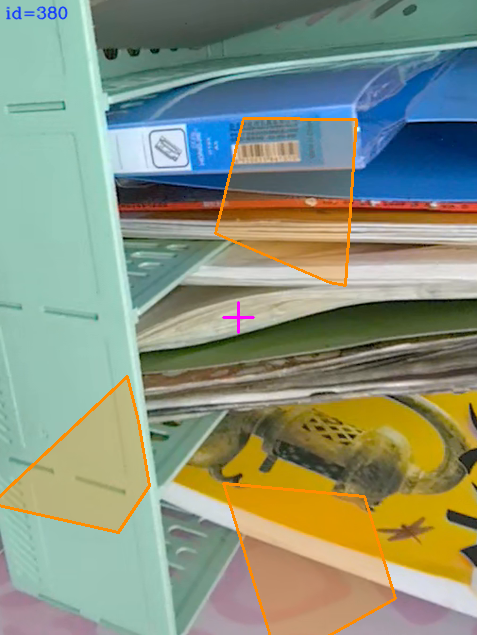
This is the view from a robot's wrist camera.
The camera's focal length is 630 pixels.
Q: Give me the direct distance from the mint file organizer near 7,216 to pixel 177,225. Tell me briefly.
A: Around 8.2 cm, point to point.
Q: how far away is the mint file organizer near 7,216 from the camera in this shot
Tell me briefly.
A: Somewhere near 23.5 cm.
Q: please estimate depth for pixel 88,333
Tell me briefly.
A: Around 24.3 cm.
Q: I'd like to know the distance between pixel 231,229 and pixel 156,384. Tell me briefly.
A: The distance is about 7.8 cm.
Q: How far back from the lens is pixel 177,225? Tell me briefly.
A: About 29.4 cm.
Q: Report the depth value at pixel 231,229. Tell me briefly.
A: Maybe 28.4 cm.
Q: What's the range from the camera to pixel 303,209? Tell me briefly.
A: Depth: 27.7 cm.
